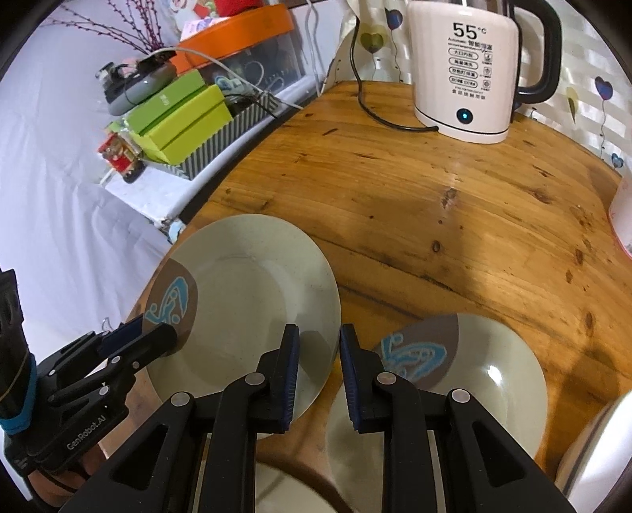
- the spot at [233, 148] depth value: 37.5 centimetres.
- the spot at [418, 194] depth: 21.2 centimetres.
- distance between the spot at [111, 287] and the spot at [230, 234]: 108.5 centimetres.
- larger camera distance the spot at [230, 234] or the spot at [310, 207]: The spot at [310, 207].
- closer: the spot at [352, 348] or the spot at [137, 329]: The spot at [352, 348].
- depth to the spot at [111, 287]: 80.9 centimetres.
